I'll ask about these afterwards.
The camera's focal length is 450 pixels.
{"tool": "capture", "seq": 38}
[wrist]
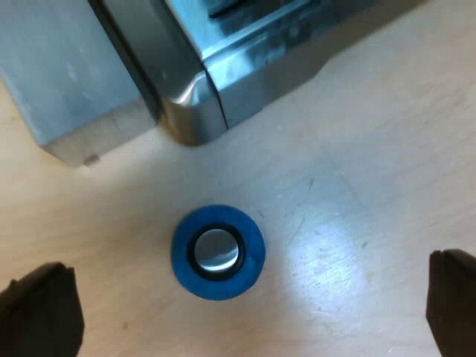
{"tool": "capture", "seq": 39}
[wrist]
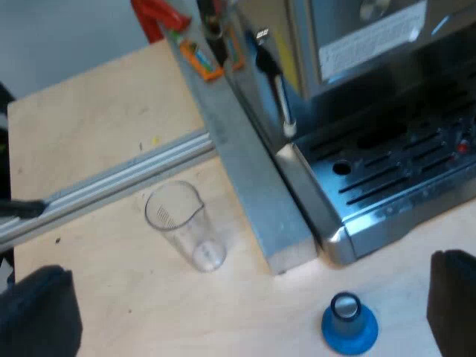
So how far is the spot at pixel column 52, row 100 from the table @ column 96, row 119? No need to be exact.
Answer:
104 mm
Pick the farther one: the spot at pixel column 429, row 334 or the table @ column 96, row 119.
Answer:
the table @ column 96, row 119
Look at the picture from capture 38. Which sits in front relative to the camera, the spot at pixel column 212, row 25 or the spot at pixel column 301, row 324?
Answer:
the spot at pixel column 212, row 25
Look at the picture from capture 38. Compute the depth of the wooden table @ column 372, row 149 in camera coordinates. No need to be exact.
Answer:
265 mm
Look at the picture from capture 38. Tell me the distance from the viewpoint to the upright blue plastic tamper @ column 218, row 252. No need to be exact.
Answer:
248 mm
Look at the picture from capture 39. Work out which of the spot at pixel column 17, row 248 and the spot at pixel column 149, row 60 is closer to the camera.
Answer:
the spot at pixel column 17, row 248
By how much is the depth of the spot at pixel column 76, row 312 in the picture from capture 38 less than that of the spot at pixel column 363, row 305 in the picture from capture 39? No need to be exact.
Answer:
305 mm
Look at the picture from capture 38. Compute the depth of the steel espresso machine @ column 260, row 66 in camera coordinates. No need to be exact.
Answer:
212 mm
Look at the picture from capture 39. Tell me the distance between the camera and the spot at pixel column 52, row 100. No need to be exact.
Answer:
716 mm
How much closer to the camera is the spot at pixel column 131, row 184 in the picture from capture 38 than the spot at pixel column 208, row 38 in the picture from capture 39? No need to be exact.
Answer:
370 mm
